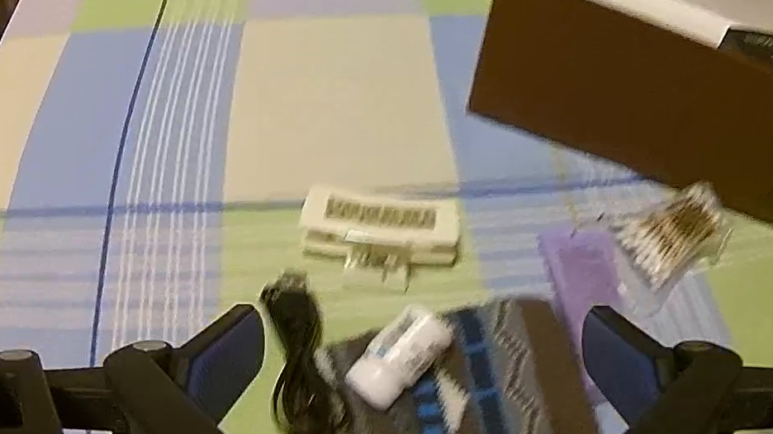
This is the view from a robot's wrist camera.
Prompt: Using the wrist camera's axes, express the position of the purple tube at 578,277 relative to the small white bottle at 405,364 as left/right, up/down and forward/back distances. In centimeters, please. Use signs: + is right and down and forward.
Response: (9.5, -2.5, 7.3)

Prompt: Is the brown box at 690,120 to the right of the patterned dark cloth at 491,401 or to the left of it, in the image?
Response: right

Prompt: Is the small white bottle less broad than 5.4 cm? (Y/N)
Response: Y

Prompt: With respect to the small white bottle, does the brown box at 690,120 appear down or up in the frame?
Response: up

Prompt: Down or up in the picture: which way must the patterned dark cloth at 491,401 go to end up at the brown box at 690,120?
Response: up

